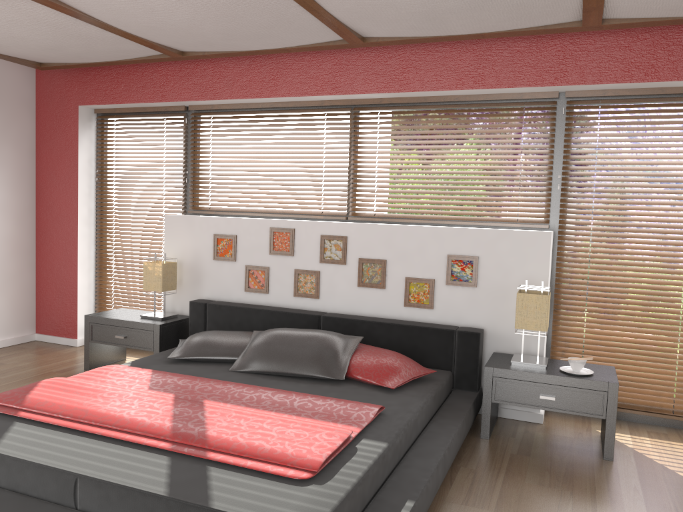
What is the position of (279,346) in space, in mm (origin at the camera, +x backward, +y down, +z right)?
(-3496, 534, -365)

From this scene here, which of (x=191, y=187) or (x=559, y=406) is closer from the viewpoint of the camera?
(x=559, y=406)

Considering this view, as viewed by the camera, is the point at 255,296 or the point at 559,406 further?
the point at 255,296

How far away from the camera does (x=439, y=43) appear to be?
392 cm

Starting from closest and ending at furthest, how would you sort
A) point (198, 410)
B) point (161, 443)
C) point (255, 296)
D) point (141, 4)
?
point (161, 443) < point (198, 410) < point (141, 4) < point (255, 296)

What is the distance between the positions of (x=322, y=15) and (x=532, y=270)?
6.46ft

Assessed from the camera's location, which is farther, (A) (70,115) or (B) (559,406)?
(A) (70,115)

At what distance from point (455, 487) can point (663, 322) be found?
1839mm

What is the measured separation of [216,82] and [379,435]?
3.12m

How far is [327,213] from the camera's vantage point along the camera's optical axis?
14.7ft

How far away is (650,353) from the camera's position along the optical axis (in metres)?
3.71

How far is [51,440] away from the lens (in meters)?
2.39

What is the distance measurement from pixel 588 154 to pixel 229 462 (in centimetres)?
297

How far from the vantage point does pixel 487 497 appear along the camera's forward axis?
2691mm

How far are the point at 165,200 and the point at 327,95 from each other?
1.79 m

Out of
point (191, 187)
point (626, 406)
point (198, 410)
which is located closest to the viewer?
point (198, 410)

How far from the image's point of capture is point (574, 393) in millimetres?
3215

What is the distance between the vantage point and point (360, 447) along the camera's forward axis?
7.99 ft

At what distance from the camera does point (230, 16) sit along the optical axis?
3.27 meters

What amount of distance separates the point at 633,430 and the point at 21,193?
16.8 ft

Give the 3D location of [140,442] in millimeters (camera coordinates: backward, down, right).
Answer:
(-2352, 741, -799)

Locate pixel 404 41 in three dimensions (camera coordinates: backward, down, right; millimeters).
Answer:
(-3738, -1355, 398)

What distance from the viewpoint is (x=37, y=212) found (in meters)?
5.33
